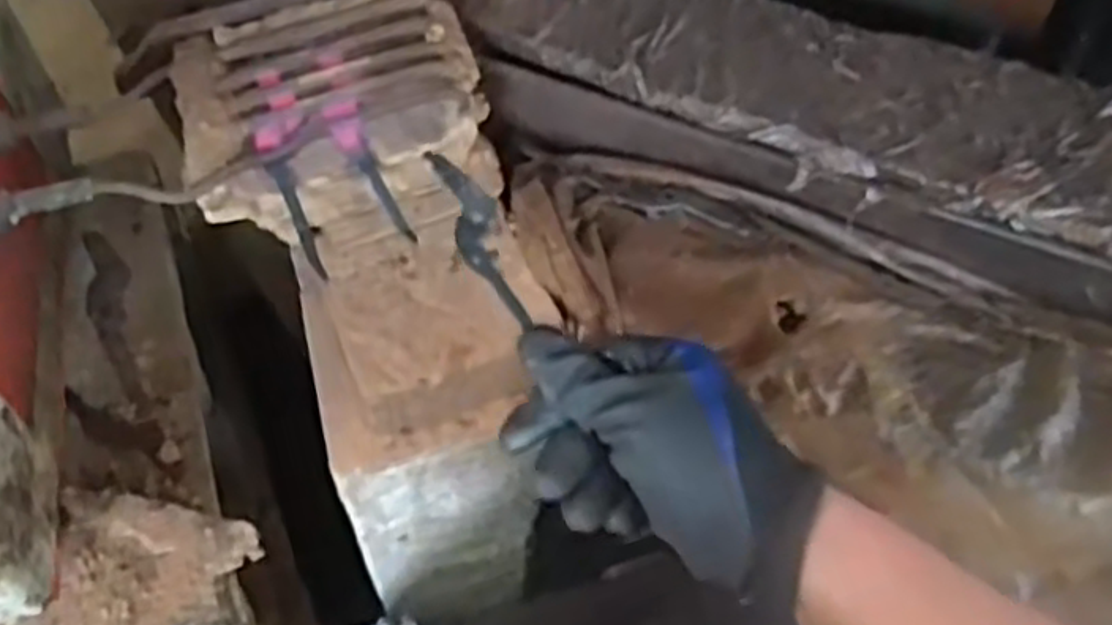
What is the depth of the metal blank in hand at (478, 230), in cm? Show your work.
Edges: (427, 153), (533, 329)
True span ≈ 10.3 cm
Span in the image = √((533 − 427)² + (329 − 153)²) = 205 px
Focal length ≈ 1010 px
Distance = focal length × true span ÷ span in the image = 1010 × 10.3 ÷ 205 = 50.7 cm
